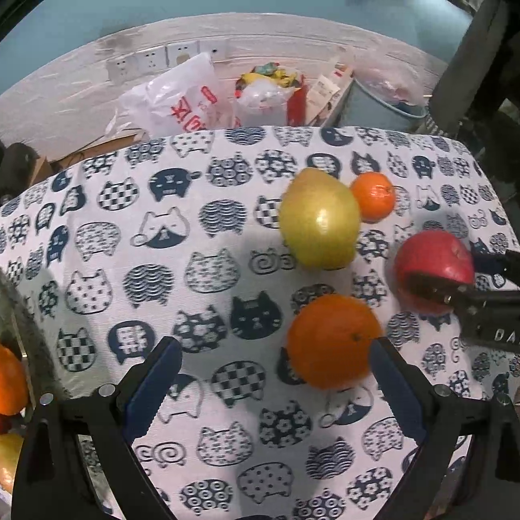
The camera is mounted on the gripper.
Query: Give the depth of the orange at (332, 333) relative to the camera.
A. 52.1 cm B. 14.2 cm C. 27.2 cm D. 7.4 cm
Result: B.
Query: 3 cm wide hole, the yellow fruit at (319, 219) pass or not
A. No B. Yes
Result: A.
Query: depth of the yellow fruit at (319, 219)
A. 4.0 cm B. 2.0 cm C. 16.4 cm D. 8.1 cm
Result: C.
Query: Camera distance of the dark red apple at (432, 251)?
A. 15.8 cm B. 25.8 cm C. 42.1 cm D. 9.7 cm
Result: A.
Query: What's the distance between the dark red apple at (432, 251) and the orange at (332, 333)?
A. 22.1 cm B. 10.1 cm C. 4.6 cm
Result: B.
